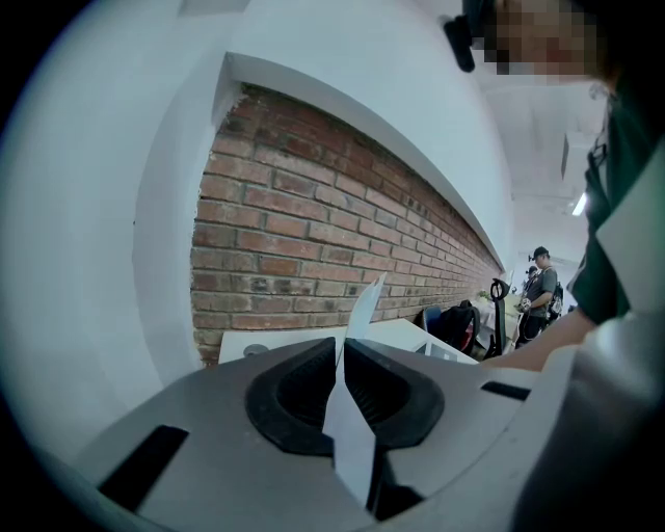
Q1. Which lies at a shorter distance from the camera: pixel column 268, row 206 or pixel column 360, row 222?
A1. pixel column 268, row 206

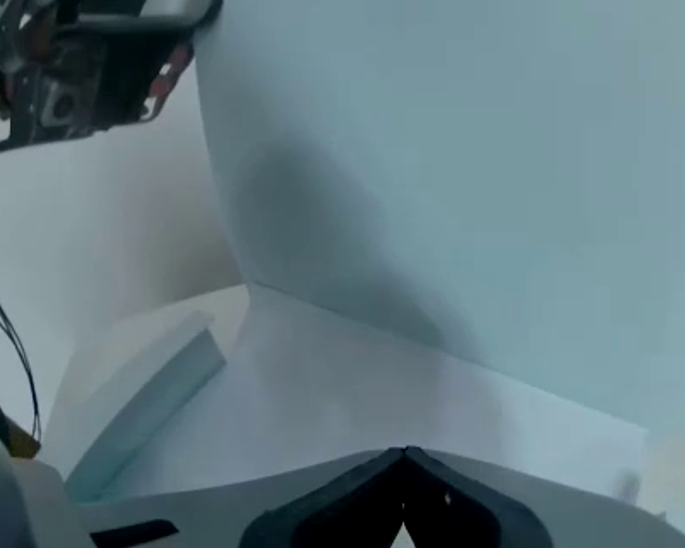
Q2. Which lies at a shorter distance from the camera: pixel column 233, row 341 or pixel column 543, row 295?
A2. pixel column 543, row 295

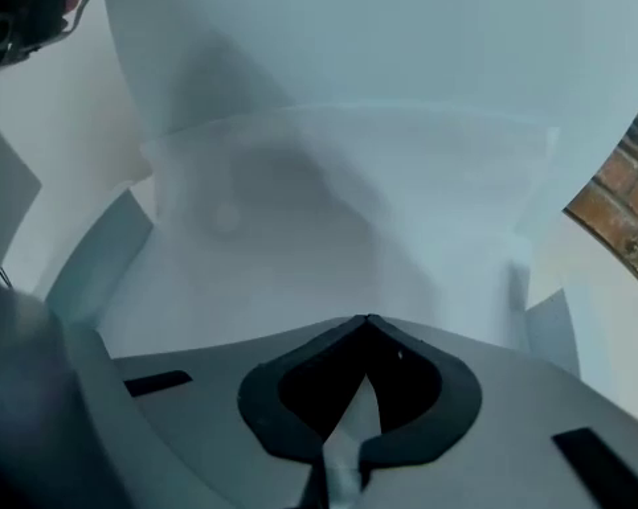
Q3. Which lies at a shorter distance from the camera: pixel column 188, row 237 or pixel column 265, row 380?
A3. pixel column 265, row 380

